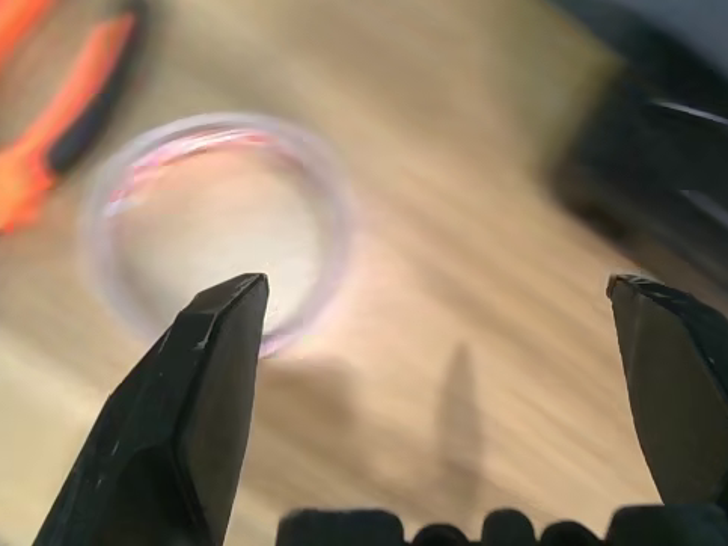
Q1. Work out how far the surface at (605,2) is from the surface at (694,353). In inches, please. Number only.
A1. 7.9

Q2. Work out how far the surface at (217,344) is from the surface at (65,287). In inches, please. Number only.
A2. 5.6

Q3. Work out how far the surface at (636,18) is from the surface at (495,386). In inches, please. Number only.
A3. 6.3

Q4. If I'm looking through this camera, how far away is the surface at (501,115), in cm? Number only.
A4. 25.4

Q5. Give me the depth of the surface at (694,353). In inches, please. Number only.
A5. 3.6

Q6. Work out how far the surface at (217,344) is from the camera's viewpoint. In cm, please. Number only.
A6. 9.7

